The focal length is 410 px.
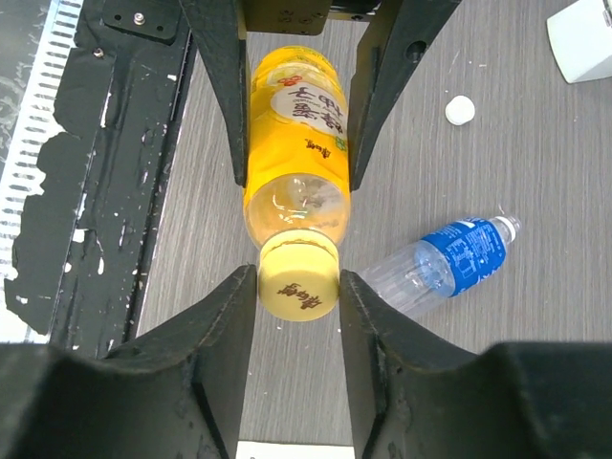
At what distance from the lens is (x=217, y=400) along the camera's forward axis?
87mm

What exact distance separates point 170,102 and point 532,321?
1.509 ft

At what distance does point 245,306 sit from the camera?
4.88 inches

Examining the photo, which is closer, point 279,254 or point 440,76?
point 279,254

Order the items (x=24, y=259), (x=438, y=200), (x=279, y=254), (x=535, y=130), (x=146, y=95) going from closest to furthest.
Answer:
(x=279, y=254)
(x=24, y=259)
(x=146, y=95)
(x=438, y=200)
(x=535, y=130)

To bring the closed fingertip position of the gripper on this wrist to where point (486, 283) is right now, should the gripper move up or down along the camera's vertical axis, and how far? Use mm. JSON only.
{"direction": "down", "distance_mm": 43}

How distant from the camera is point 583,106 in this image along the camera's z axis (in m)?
0.542

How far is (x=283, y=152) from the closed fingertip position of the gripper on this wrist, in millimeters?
62

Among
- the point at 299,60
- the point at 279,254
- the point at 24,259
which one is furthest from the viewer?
the point at 24,259

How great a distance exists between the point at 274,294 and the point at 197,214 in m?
0.271

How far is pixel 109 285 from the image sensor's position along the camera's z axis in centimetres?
36.9

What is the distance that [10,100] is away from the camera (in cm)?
37.0

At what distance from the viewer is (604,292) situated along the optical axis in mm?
503

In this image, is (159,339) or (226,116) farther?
(226,116)

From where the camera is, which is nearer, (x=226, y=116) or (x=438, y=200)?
(x=226, y=116)

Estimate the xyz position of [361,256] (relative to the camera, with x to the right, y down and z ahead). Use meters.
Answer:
(0.058, 0.028, 0.433)

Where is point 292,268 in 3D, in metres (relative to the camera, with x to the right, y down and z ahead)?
(-0.005, 0.013, 0.142)

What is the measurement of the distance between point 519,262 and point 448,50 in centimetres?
26.8

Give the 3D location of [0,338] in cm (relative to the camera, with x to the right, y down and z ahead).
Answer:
(-25.6, 9.2, 34.1)

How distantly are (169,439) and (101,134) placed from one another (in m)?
0.386

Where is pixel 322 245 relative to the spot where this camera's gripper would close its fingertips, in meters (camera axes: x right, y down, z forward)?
(0.010, -0.011, 0.004)

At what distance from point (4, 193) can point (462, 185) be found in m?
0.461

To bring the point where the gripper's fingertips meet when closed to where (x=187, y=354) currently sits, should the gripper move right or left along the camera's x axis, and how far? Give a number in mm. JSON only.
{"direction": "left", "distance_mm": 16}

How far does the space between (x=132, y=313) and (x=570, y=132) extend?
55.9cm

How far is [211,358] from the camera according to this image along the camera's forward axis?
81 millimetres

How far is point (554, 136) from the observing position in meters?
0.522

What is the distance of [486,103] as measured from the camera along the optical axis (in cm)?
50.4
